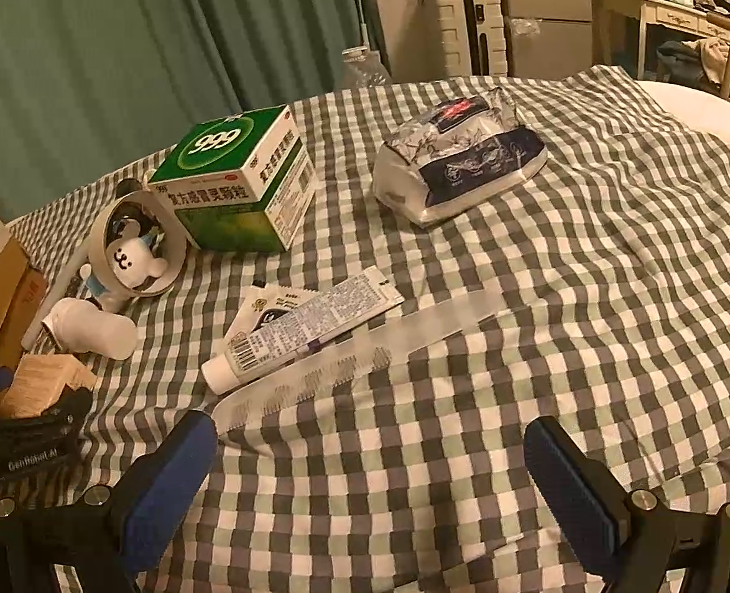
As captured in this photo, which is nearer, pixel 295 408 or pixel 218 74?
pixel 295 408

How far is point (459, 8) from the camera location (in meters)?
1.109

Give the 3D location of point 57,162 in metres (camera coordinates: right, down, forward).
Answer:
(-0.863, -0.382, 0.769)

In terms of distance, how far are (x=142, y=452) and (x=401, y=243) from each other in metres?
0.205

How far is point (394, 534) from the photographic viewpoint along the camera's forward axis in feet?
0.445

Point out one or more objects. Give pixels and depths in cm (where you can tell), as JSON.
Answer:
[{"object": "tube", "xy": [304, 325], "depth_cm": 19.9}, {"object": "clear toothbrush case", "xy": [354, 356]}, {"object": "tissue pack", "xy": [459, 163], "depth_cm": 22.7}]

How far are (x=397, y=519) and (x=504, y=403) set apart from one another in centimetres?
6.9

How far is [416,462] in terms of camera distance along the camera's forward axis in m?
0.153

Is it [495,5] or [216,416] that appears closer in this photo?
[216,416]

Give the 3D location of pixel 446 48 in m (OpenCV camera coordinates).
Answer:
(0.312, -0.969, 1.243)

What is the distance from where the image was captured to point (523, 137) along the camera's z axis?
0.235m

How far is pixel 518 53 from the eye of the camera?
1.216 meters

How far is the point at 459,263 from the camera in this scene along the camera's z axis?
0.689 feet

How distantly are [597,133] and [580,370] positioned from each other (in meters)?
0.227

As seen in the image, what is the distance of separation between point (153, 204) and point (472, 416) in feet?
0.917

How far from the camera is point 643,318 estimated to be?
16.9 centimetres

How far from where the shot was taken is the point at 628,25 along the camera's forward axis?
1077mm

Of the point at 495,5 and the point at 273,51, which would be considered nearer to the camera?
the point at 495,5
